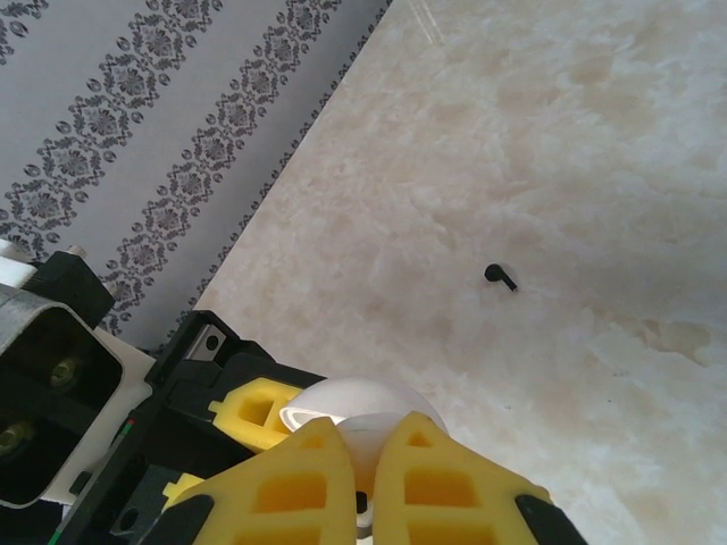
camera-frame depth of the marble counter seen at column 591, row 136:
16 inches
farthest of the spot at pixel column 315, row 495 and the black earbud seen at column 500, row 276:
the black earbud seen at column 500, row 276
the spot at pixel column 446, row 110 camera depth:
21 inches
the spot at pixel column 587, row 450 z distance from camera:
12 inches
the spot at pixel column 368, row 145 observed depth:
22 inches
